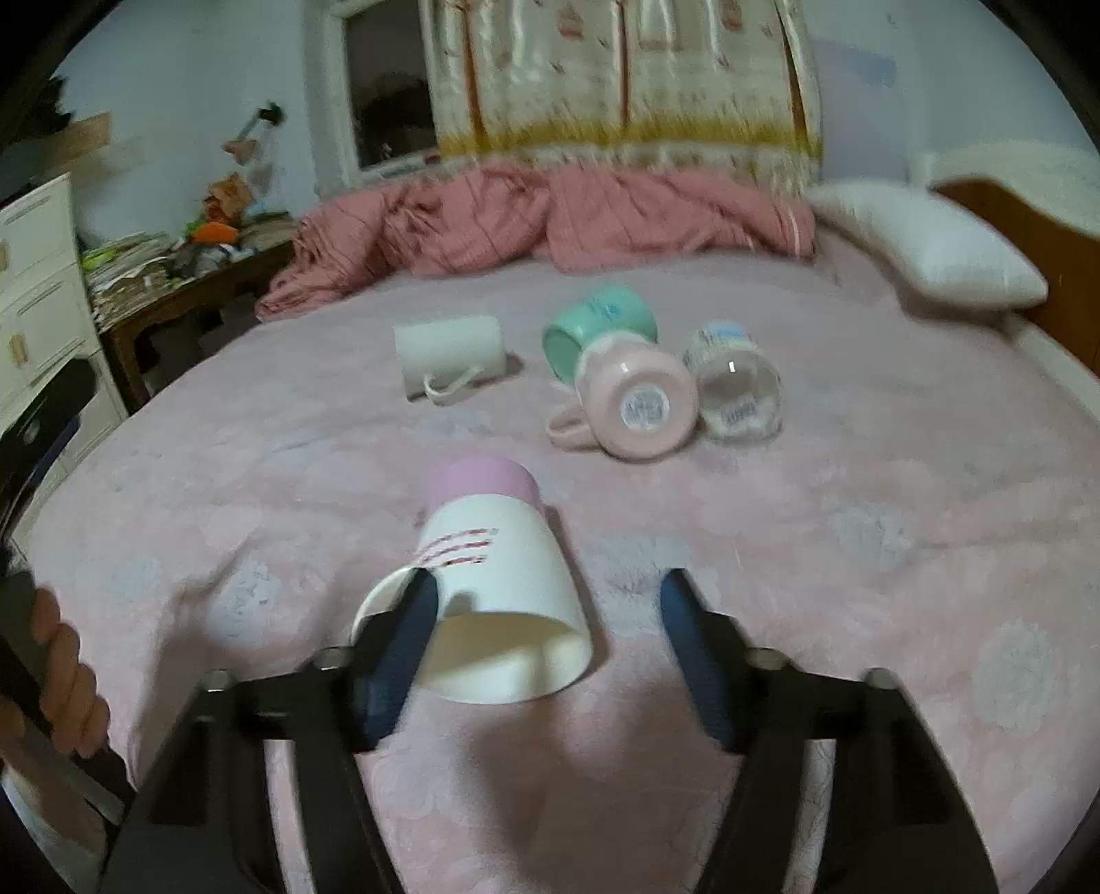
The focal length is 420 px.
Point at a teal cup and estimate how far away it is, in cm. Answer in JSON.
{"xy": [612, 309], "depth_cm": 38.8}
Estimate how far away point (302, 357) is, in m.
0.625
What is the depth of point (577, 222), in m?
0.923
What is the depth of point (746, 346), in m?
0.296
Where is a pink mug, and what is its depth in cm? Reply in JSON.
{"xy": [636, 408], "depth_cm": 28.5}
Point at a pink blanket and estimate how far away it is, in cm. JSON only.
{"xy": [570, 215], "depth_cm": 92.4}
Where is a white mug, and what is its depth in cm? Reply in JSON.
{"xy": [445, 358], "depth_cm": 41.1}
